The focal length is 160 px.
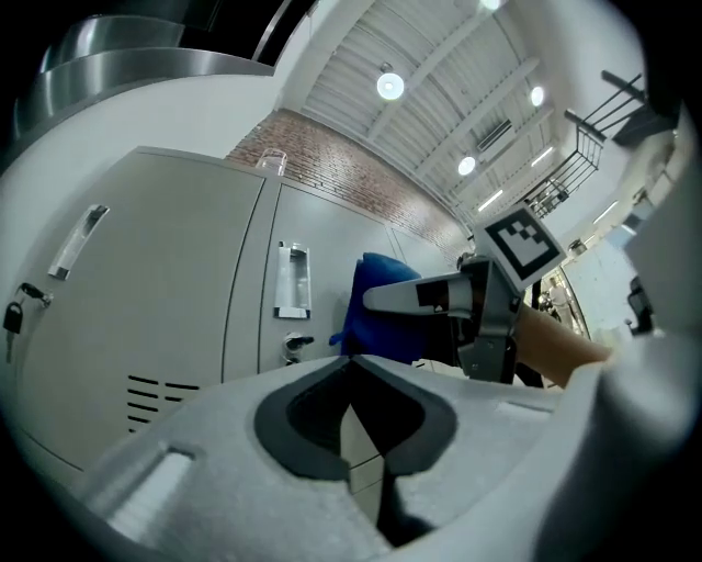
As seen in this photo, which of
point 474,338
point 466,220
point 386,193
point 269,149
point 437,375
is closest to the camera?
point 437,375

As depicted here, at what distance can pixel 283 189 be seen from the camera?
0.27m

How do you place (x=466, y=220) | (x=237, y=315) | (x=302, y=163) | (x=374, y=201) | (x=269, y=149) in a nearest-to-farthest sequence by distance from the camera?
1. (x=237, y=315)
2. (x=269, y=149)
3. (x=302, y=163)
4. (x=374, y=201)
5. (x=466, y=220)

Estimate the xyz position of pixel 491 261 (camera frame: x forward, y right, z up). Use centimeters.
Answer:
(10.4, 10.8, 1.3)

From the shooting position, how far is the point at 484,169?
11.636 ft

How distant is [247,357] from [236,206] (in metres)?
0.20

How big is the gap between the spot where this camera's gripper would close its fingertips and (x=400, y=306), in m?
0.06

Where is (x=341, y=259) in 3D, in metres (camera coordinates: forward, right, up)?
(0.260, -0.015, 0.031)

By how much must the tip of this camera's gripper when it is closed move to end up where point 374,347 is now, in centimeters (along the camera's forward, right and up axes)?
(4.5, 1.5, -1.3)

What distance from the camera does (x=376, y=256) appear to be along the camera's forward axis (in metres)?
0.19

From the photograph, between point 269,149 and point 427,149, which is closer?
point 269,149

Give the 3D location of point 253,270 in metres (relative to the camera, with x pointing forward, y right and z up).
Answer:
(0.170, -0.109, 0.010)

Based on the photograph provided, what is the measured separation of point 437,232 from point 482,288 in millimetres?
2795

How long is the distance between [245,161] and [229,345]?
4.275ft

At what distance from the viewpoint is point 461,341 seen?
13.6cm

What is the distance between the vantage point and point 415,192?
313.3 centimetres

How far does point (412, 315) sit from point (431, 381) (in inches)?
3.05

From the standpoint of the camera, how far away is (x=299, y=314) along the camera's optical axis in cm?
17.5

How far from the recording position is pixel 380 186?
2013 mm

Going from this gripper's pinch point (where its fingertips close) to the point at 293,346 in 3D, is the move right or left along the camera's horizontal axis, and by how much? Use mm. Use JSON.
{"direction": "left", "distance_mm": 63}

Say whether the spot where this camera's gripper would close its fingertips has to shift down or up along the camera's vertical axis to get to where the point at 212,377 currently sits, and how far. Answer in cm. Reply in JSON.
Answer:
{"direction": "down", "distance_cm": 2.7}

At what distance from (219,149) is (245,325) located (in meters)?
1.12

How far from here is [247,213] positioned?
20.1cm

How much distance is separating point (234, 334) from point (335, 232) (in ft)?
0.72

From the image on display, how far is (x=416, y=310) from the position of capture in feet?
0.46

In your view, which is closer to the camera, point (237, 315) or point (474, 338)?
point (474, 338)
